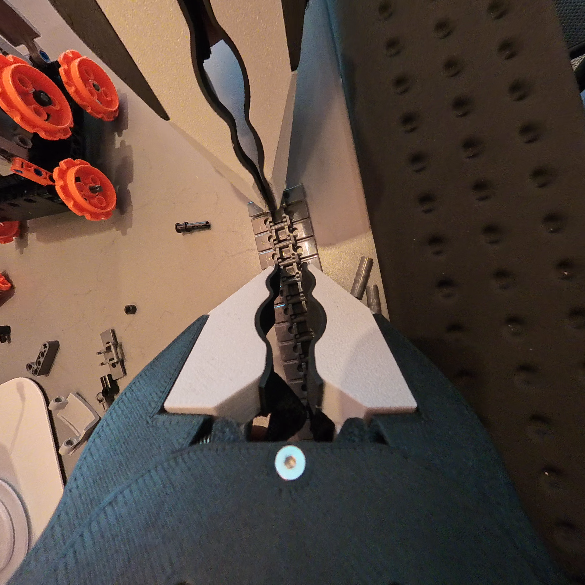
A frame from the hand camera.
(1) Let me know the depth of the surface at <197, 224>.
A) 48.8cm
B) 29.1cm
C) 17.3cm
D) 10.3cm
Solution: C)
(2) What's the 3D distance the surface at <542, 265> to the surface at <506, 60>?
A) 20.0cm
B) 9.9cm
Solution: B)
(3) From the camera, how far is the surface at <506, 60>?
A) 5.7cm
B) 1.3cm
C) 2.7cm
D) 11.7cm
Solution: D)
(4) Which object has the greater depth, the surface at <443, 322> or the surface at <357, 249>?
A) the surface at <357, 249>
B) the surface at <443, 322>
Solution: A)
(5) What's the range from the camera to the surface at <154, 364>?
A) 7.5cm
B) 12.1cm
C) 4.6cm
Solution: A)
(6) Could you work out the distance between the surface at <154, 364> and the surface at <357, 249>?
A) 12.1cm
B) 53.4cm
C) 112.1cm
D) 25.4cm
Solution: A)
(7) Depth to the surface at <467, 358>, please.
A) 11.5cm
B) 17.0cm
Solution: A)
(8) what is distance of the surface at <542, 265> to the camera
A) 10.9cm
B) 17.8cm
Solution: A)
